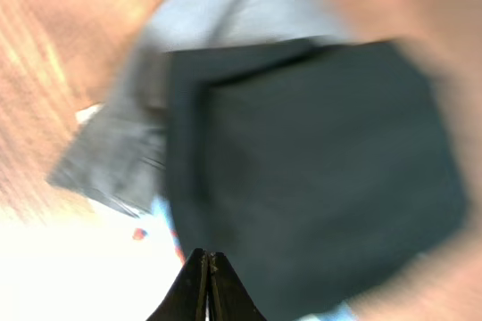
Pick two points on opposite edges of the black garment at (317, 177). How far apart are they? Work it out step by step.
Actual size ~ 21.0 cm
Opposite edges: (168, 192), (454, 164)
Size in pixels = sqrt((454 - 168)**2 + (192 - 164)**2) = 287 px
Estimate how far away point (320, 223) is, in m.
0.195
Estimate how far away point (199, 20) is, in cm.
28.1
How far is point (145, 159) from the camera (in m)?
0.216
